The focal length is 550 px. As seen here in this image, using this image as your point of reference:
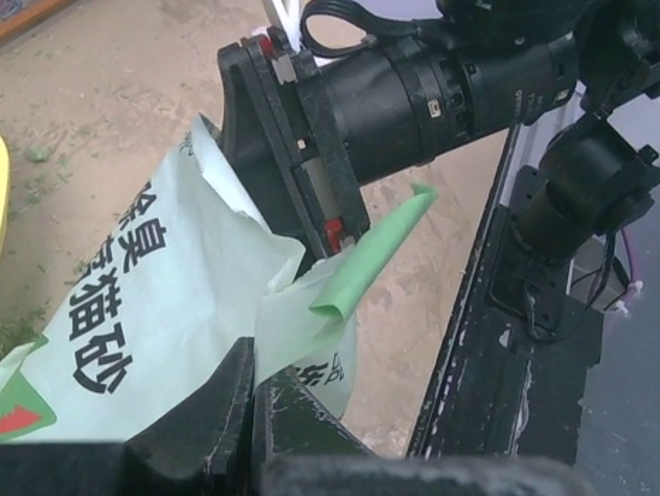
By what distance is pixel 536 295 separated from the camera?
514mm

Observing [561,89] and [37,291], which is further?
[37,291]

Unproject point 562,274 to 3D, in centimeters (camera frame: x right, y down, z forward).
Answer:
(22.2, 2.5, 54.1)

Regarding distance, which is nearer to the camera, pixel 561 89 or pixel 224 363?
pixel 224 363

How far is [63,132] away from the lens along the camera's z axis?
47.5cm

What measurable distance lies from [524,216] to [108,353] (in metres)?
0.43

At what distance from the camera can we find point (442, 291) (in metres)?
0.50

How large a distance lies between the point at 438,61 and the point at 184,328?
0.487ft

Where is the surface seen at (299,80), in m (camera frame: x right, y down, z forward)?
(-0.011, -0.062, 0.204)

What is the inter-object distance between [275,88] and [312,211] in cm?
5.3

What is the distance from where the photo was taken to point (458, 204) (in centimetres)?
57.3

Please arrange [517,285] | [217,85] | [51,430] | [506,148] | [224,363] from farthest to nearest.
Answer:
[506,148]
[217,85]
[517,285]
[51,430]
[224,363]

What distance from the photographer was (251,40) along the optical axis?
0.682 feet

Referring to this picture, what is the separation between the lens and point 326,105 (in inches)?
8.31

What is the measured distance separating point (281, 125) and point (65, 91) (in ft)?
1.26

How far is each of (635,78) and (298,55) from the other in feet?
0.48

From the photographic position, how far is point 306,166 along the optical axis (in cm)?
22.7

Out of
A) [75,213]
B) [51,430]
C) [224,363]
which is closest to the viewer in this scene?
[224,363]

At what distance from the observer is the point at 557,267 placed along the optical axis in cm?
54.3

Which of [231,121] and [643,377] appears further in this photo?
[643,377]

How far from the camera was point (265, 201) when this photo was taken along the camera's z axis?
23.6cm

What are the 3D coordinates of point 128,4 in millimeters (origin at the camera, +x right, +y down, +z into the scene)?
(-226, -272, 601)

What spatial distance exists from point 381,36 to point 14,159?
1.171 ft
